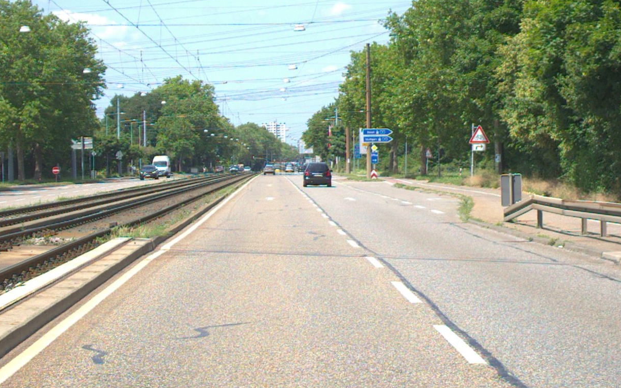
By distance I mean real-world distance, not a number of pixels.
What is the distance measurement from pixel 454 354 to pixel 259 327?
2.53 m

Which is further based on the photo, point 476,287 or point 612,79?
point 612,79

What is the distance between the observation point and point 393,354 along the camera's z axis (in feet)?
43.2

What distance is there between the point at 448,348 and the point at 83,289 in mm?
5105

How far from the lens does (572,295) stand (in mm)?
18843

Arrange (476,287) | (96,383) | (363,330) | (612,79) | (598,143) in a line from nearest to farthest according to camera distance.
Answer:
(96,383) < (363,330) < (476,287) < (612,79) < (598,143)

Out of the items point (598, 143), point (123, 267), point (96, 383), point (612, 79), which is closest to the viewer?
point (96, 383)

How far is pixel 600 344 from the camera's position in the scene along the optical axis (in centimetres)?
1407

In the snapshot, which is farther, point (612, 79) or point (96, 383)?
point (612, 79)

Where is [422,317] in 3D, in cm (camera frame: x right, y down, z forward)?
(102, 113, 1617)

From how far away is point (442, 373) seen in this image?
12098 millimetres

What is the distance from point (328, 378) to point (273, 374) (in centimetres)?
44

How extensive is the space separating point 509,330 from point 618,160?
125 ft

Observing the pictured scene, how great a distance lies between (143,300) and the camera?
1769cm

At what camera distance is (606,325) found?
51.2 feet

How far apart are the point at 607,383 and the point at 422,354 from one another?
185cm

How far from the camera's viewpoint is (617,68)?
45.6 m

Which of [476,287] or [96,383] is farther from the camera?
[476,287]

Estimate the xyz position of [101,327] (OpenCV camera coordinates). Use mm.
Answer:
(-1796, 1132, 15082)

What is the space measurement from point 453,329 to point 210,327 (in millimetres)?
2085

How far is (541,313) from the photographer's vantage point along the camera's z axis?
16775mm

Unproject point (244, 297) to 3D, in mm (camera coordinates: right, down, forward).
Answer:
(-685, 1071, 18340)

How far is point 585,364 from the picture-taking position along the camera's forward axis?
1287cm
